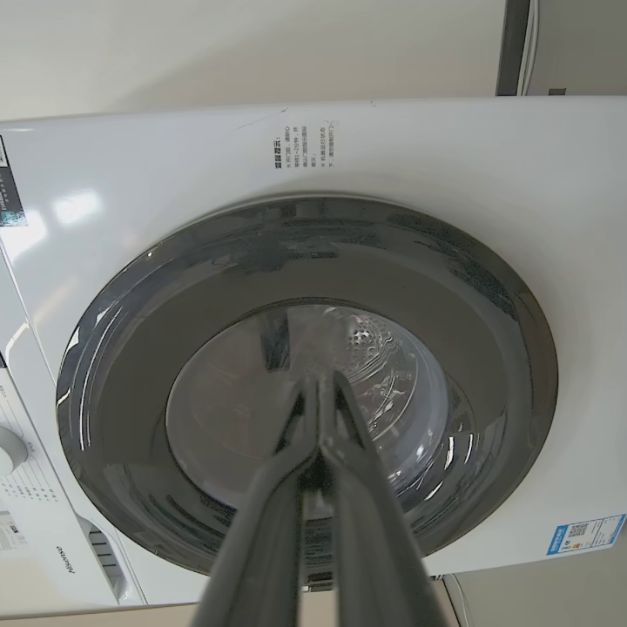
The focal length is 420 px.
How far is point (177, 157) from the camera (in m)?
0.308
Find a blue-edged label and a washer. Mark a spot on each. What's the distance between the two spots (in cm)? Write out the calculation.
Blue-edged label: at (589, 534), depth ≈ 56.8 cm
Washer: at (476, 251), depth ≈ 32.6 cm
Difference across the image ≈ 42.4 cm
Depth difference = 56.8 - 32.6 = 24.2 cm
Distance = √(difference across the image² + depth difference²) = √(42.4² + 24.2²) = 48.8 cm
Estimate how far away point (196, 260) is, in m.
0.311
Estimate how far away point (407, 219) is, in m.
0.310
